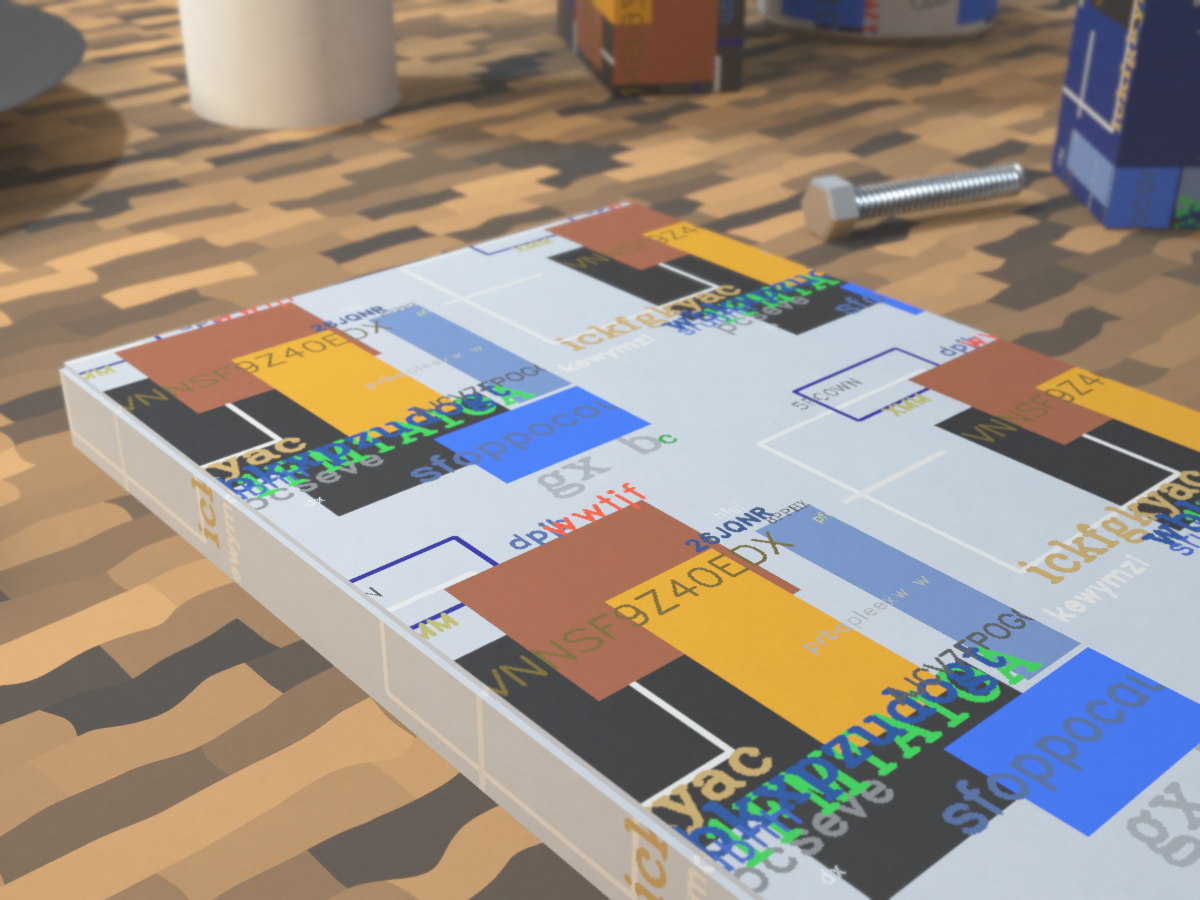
### How much distance separates the camera from the bolt at 850,205? No need to be exact. Don't use digits.
Thirteen inches

### Depth to the point at 781,447, please. No need to be exact. Don't use digits.
Eight inches

### What's the z-distance of the point at 451,625 from the camera? No need to be exact. Don't use digits.
Seven inches

### From where this photo was taken, how far away is the point at 656,659? No need to be exact. Don't use digits.
Seven inches

### Tell me the distance from the viewpoint to the point at 1134,484. No need to be exact. Don't use digits.
Eight inches

